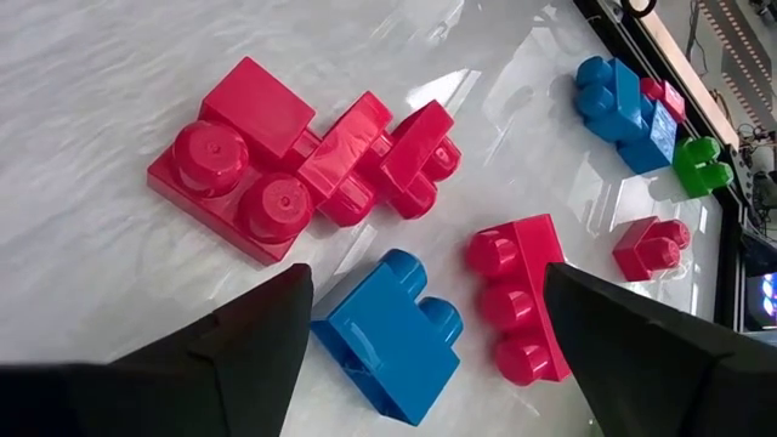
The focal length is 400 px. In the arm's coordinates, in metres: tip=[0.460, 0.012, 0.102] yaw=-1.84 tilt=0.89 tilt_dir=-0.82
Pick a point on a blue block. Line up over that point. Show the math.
Blue block: pixel (389, 334)
Where the gripper would land: (324, 315)
Error right in the image ~ 0.030 m
Error up in the image ~ -0.006 m
Image right, in the arm's axes = (cos(yaw), sin(yaw)) = (cos(-1.84), sin(-1.84)) = (-0.266, -0.964)
Image up, in the arm's axes = (-sin(yaw), cos(yaw)) = (0.964, -0.266)
Move = error right * image right + error up * image up = 0.030 * (-0.266, -0.964) + (-0.006) * (0.964, -0.266) = (-0.014, -0.027) m
Goal = tip + move = (0.460, 0.012) + (-0.014, -0.027) = (0.446, -0.015) m
Distance to move = sqrt((-0.014)**2 + (-0.027)**2) = 0.030 m
Lined up before moving (within 0.02 m)? 0.030 >= 0.02, so no
